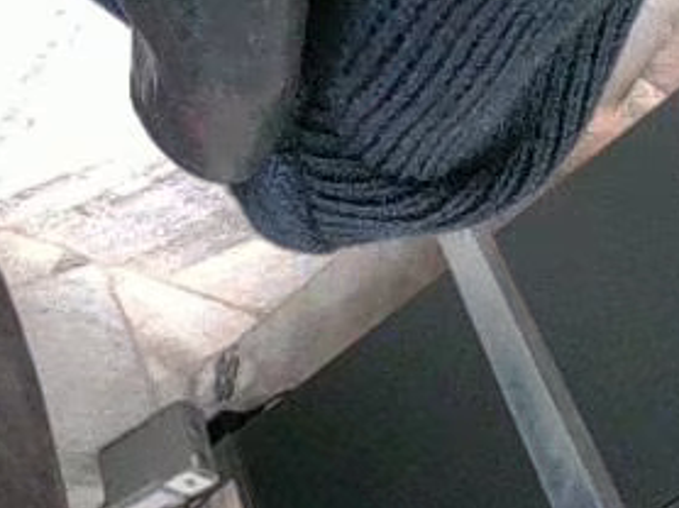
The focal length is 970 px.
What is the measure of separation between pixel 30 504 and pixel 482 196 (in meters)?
0.81

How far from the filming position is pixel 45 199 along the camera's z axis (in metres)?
1.02

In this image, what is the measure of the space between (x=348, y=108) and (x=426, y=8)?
0.038ft

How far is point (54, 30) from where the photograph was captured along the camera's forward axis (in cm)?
87.0

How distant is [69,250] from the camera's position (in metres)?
1.09

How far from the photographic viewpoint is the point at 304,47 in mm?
69

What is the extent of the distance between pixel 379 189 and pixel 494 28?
0.065 feet

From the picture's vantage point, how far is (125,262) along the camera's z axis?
1135 mm

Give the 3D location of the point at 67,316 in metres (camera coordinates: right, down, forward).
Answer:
(-0.330, 0.074, 1.171)

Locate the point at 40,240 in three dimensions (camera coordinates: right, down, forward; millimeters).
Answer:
(-330, -16, 1063)

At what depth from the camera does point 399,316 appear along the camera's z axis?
1.00 metres

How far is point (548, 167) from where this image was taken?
8.5cm

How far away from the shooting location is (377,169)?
7.7 cm

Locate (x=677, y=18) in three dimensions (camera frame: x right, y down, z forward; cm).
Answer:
(38.3, -26.9, 112.8)

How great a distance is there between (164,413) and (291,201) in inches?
52.51

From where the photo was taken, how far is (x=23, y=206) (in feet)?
3.34
